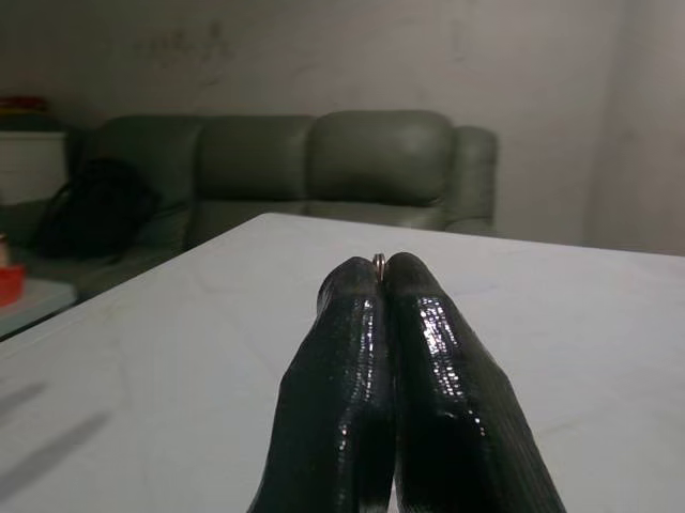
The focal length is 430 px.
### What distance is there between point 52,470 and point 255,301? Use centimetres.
26 cm

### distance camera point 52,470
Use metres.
0.27 m

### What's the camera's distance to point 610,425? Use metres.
0.31 m

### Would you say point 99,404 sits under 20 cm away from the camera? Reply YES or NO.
NO

